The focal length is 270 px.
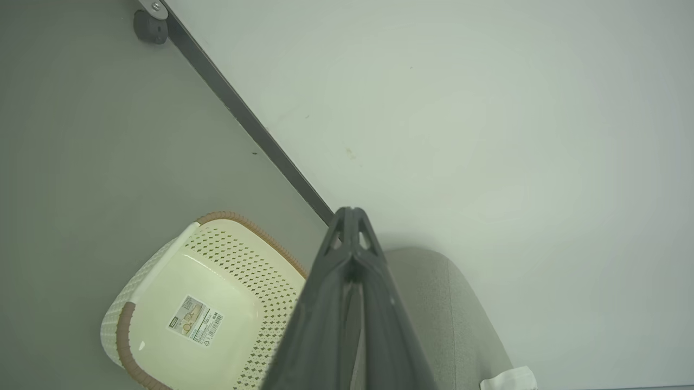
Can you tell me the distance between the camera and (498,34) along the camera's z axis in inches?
16.77

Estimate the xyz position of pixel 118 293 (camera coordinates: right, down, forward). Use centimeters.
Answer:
(-33.4, 12.6, 36.2)

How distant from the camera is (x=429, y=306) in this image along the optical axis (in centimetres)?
60.4

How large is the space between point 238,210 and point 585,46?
2.321ft

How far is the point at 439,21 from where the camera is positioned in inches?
17.08

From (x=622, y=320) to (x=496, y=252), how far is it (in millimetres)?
516

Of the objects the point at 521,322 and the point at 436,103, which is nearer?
the point at 436,103

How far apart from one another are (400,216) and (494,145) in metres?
0.290

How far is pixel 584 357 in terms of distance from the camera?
97.1cm

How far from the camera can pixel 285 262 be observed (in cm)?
46.6

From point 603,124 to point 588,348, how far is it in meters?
0.917

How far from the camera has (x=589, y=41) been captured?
399mm

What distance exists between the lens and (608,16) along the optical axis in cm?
37.2

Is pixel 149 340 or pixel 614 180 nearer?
pixel 149 340

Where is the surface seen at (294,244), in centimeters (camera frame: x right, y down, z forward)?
(-14.2, 9.9, 69.0)

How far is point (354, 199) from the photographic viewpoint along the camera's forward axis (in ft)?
2.384

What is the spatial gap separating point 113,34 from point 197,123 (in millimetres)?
202

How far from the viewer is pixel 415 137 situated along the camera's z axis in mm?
575

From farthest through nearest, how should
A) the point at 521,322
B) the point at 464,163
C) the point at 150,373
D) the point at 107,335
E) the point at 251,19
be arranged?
the point at 521,322, the point at 464,163, the point at 251,19, the point at 150,373, the point at 107,335

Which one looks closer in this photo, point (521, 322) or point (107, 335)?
point (107, 335)

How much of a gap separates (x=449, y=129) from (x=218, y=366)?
63.5 centimetres

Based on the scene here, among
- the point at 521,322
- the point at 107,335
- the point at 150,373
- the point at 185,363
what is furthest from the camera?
the point at 521,322

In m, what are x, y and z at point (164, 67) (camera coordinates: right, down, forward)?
(-0.376, -0.284, 0.513)
